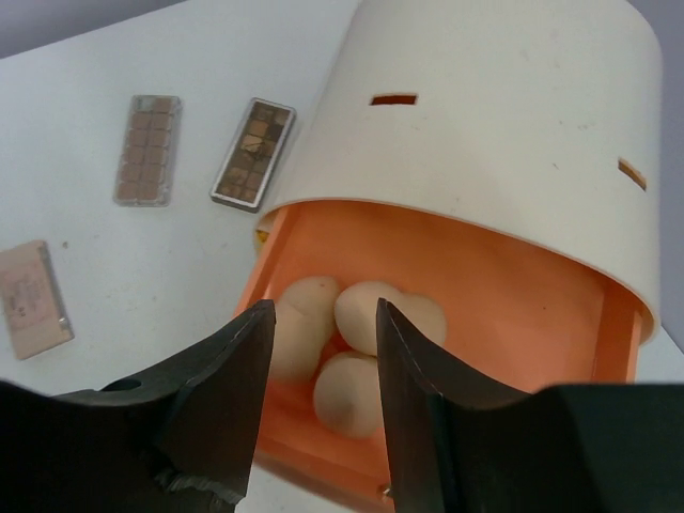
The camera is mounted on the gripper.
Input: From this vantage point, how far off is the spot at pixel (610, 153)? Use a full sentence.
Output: From the lens, the spot at pixel (610, 153) is about 186mm away.
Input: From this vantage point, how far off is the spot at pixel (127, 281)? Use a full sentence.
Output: From the lens, the spot at pixel (127, 281) is about 398mm away.
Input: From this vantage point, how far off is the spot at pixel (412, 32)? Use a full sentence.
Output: From the lens, the spot at pixel (412, 32) is about 213mm away.
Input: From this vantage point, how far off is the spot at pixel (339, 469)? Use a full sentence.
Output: From the lens, the spot at pixel (339, 469) is about 188mm away.
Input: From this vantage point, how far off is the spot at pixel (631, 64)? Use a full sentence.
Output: From the lens, the spot at pixel (631, 64) is about 208mm away.
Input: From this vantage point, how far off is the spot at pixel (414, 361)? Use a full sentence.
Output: From the lens, the spot at pixel (414, 361) is about 89mm away.
